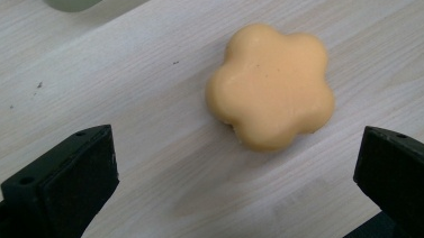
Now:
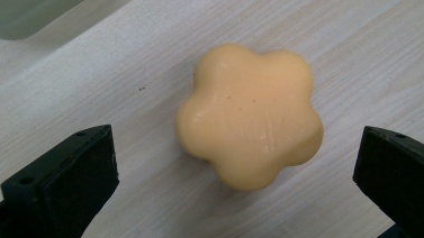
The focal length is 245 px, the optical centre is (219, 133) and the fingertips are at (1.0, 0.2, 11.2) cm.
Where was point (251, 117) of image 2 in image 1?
[275, 84]
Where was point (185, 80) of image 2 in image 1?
[214, 58]
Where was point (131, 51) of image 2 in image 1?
[169, 29]
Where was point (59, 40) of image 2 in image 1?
[108, 16]
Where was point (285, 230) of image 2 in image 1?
[293, 200]
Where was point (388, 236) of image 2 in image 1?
[384, 220]
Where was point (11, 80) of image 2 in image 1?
[64, 45]
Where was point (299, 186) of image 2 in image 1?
[309, 161]
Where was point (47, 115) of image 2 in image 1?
[92, 78]
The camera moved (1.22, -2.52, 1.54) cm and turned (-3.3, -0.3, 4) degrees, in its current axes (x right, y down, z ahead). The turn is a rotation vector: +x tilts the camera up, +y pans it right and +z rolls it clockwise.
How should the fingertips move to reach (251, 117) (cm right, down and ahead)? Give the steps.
In image 1: (275, 84)
Lens distortion: small
Corrected for the turn = (275, 84) rotated by (3.3, 0.3, -4) degrees = (273, 65)
Disparity in y = 65 − 117 = -52 px
Pixels from centre = 65 − 133 = -68 px
Depth = (focal length × move down − pixels from centre × move ahead) / disparity = (245 × (-2.52) − (-68) × 1.54) / (-52) = (-617.4 − (-104.72)) / (-52) = -512.68 / (-52) = 9.9 cm
Right of the camera = (x − centre x) × depth / focal length = (251 − 219) × 9.9 / 245 = 1.3 cm
Down from the camera = (y − centre y) × depth / focal length = (117 − 133) × 9.9 / 245 = -0.6 cm
Offset = (right, down, depth) − fingertips = (1.3, -0.6, 9.9) − (1.0, 0.2, 11.2) = (0.3, -0.8, -1.3) cm
Between the fingers? maybe
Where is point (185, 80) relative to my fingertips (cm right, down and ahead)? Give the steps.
In image 1: (214, 58)
Lens distortion: small
Corrected for the turn = (214, 58) rotated by (3.3, 0.3, -4) degrees = (209, 43)
Disparity in y = 43 − 80 = -37 px
Pixels from centre = 43 − 133 = -90 px
Depth = (focal length × move down − pixels from centre × move ahead) / disparity = (245 × (-2.52) − (-90) × 1.54) / (-37) = (-617.4 − (-138.6)) / (-37) = -478.8 / (-37) = 12.9 cm
Right of the camera = (x − centre x) × depth / focal length = (185 − 219) × 12.9 / 245 = -1.8 cm
Down from the camera = (y − centre y) × depth / focal length = (80 − 133) × 12.9 / 245 = -2.8 cm
Offset = (right, down, depth) − fingertips = (-1.8, -2.8, 12.9) − (1.0, 0.2, 11.2) = (-2.8, -3.0, 1.7) cm
Between the fingers? no
